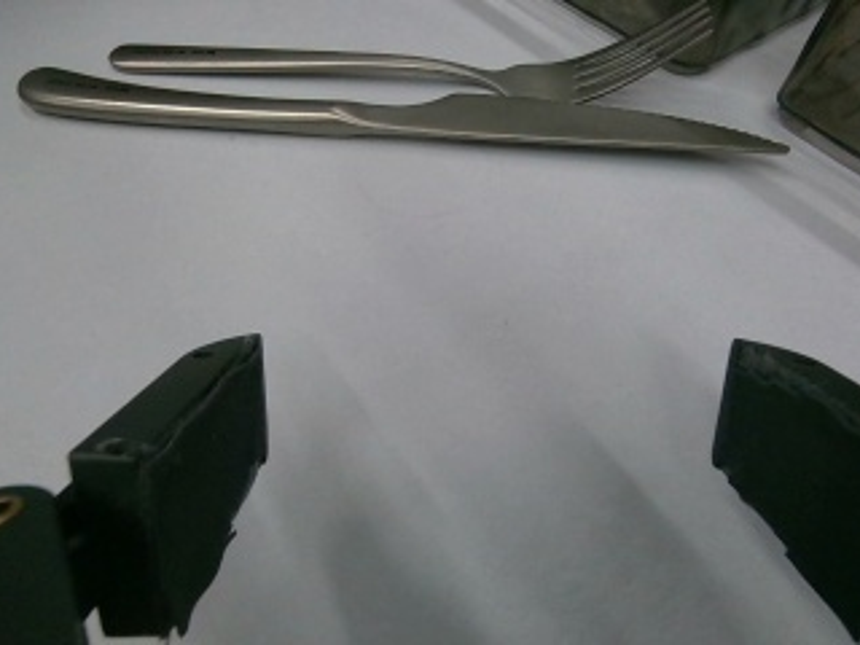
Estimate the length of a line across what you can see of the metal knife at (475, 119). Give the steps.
Actual size: about 22.3 cm
Opposite edges: (19, 91), (762, 138)
Size in the image = sqrt((762 - 19)^2 + (138 - 91)^2) = 744 px
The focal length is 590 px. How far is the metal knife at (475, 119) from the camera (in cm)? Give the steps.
Distance = focal length * actual size / size in the image = 590 * 22.3 / 744 = 17.7 cm
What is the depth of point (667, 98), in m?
0.185
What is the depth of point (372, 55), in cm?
19.0
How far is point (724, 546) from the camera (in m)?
0.106
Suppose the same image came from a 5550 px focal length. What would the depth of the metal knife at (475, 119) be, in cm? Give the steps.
Distance = focal length * actual size / size in the image = 5550 * 22.3 / 744 = 166.4 cm
